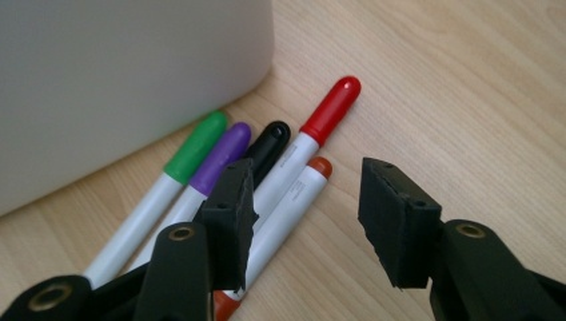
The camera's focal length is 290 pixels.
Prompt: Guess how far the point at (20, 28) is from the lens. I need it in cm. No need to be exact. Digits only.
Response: 8

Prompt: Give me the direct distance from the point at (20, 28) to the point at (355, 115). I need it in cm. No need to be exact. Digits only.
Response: 15

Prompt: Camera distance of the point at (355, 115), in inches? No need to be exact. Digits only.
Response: 7

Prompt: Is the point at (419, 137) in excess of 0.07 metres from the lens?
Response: Yes.

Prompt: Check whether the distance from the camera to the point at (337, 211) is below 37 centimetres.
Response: Yes.

